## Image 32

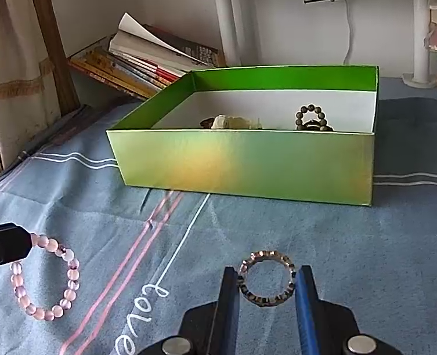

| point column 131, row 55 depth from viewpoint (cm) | 58.4 |
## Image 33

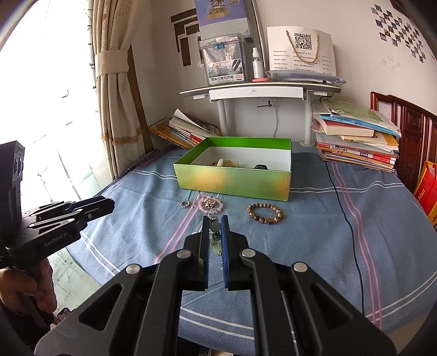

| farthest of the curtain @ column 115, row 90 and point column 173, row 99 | point column 173, row 99 |
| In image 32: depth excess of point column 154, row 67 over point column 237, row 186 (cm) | 26.8 |
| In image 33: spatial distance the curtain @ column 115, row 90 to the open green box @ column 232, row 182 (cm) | 49.5 |
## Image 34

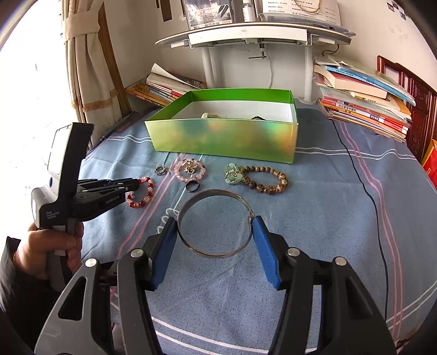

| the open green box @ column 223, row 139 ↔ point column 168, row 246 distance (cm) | 20.8 |
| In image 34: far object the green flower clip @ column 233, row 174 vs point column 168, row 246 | green flower clip @ column 233, row 174 |
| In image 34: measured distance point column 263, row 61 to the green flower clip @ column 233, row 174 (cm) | 49.2 |
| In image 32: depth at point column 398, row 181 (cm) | 31.8 |
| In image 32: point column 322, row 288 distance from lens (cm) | 23.6 |
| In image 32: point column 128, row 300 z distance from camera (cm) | 26.4 |
